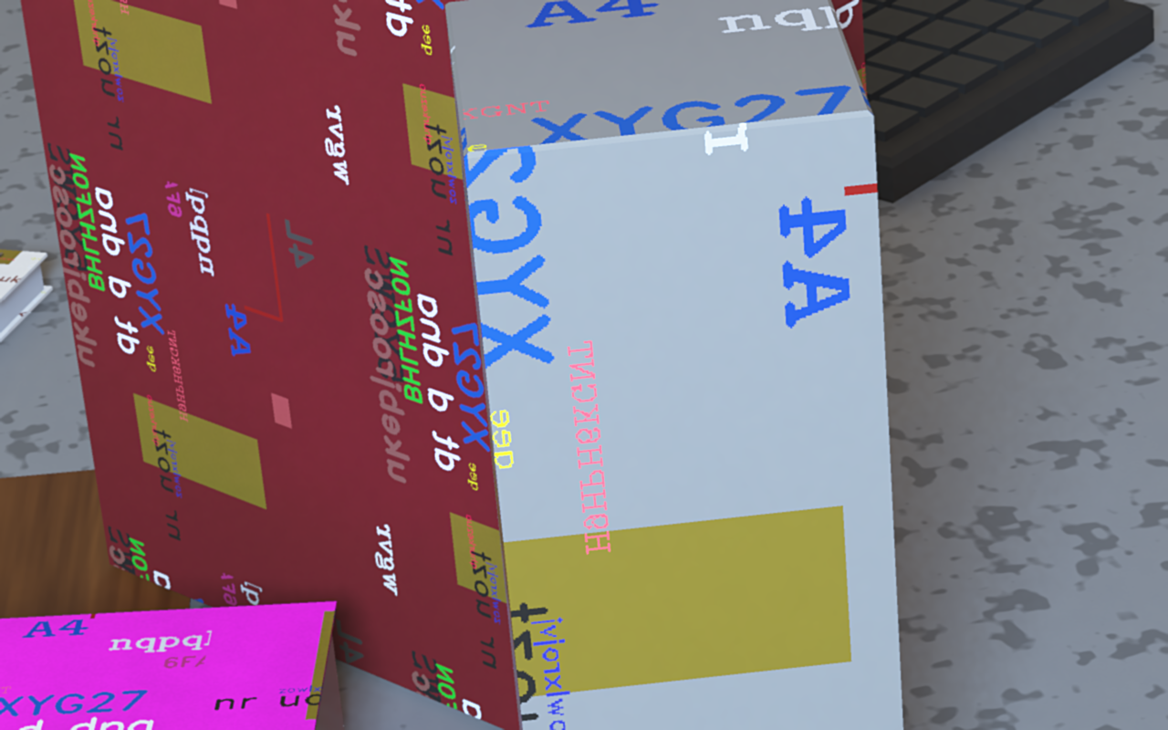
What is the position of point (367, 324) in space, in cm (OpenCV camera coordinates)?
(-4.6, -0.9, 80.7)

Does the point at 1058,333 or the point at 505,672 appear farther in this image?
the point at 1058,333

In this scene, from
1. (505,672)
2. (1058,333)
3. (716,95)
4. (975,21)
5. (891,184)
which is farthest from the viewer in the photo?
(975,21)

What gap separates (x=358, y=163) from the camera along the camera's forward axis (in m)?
0.788

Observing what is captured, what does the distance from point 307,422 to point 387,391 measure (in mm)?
30

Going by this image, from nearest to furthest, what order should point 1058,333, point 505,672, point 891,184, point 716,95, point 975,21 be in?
point 716,95, point 505,672, point 1058,333, point 891,184, point 975,21

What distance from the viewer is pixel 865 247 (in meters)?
0.642

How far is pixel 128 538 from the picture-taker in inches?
35.45

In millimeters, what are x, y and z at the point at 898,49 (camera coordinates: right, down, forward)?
(91, -92, 1110)

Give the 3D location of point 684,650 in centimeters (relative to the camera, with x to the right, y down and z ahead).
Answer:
(1.8, 5.0, 67.5)

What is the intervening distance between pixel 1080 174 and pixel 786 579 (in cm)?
41.7

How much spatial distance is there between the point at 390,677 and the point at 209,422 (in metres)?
0.071

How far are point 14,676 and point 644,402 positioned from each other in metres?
0.209

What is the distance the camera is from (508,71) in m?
0.658

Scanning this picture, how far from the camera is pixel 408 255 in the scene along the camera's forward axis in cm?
78.9

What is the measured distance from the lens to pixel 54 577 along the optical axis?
0.908m

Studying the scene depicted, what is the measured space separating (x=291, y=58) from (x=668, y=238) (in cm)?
17.3

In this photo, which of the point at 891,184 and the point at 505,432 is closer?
the point at 505,432

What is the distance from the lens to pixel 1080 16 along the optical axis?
1121 millimetres

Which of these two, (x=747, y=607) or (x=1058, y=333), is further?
(x=1058, y=333)

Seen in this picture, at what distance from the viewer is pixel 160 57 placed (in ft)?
2.684

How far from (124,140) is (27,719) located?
133 millimetres

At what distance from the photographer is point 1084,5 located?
3.699 ft
